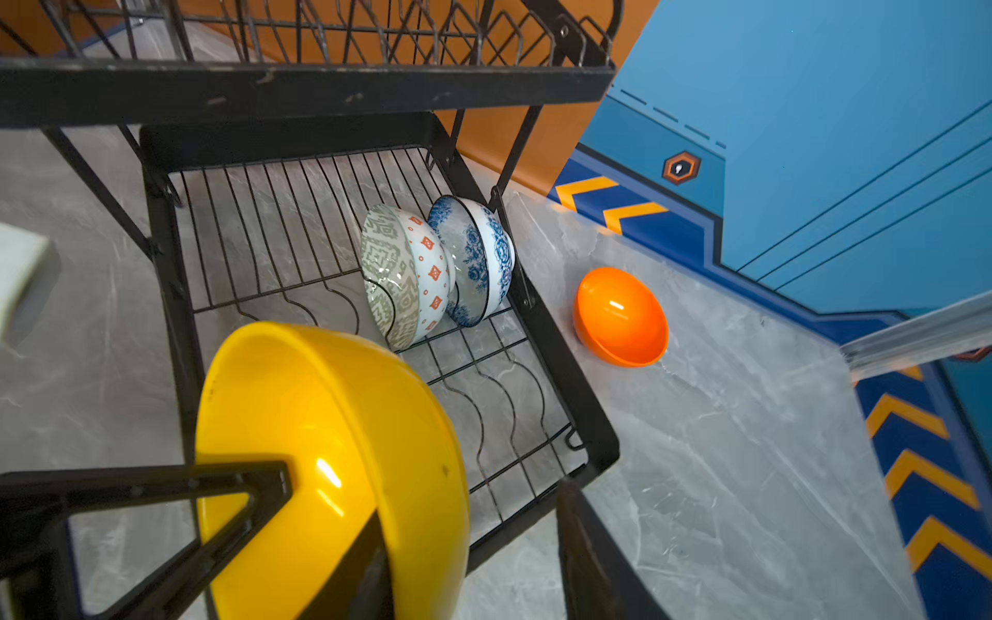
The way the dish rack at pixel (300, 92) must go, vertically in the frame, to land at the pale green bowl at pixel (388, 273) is down.
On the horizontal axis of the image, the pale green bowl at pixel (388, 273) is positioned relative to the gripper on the left.
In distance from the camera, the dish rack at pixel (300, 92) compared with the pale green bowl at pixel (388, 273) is closer.
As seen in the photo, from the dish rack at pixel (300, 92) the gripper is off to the right.
